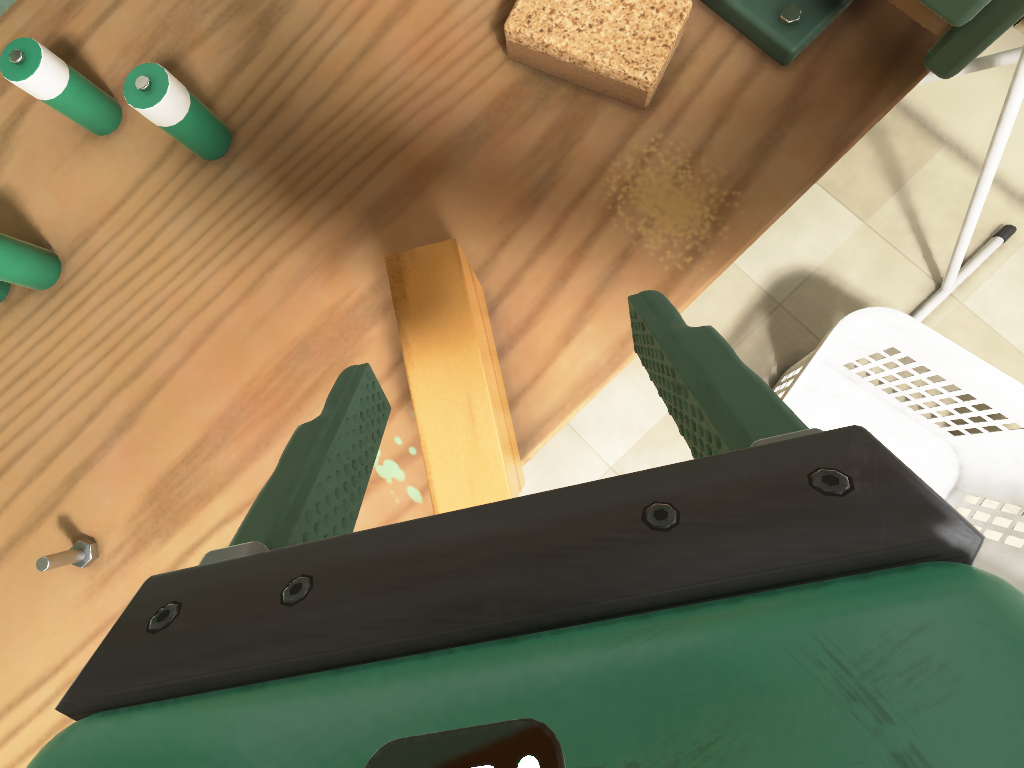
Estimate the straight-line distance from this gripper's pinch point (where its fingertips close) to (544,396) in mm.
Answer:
160

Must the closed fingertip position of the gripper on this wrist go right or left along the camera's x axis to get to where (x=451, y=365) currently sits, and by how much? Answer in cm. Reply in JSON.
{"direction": "left", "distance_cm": 2.7}

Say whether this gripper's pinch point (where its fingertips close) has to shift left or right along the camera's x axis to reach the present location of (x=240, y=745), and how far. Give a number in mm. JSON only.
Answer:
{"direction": "left", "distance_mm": 25}

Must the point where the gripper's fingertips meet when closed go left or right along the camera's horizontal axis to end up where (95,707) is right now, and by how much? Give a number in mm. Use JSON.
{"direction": "left", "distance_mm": 49}

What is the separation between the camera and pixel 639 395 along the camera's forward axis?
1198 millimetres

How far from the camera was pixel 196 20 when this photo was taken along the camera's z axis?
1.200 ft

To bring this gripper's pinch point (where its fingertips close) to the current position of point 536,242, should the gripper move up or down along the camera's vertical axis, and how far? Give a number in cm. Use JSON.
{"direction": "up", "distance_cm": 9.0}

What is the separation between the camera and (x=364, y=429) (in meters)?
0.14

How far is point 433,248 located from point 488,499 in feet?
0.43

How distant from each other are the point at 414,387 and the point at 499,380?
0.07m

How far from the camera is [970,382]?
916 mm

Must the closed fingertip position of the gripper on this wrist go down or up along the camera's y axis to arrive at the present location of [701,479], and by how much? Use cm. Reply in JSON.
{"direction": "down", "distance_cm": 2.2}

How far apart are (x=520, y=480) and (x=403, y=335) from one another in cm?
11.1

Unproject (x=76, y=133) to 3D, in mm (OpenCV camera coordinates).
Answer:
(-350, -201, 367)

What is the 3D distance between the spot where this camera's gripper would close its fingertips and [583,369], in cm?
16.4

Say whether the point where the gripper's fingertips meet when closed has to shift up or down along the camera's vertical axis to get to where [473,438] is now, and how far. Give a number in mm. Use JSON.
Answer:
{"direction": "down", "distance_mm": 37}

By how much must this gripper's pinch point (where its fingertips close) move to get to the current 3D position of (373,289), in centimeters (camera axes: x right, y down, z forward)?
(-9.6, -5.8, 17.6)

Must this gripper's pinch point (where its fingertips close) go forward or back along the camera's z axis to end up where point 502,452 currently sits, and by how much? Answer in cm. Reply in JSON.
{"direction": "forward", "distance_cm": 7.2}

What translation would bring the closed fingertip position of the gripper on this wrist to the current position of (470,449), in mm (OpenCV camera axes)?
(-17, 42, 73)

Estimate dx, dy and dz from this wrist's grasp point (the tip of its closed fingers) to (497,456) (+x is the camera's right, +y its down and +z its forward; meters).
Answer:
(-0.004, 0.045, 0.071)
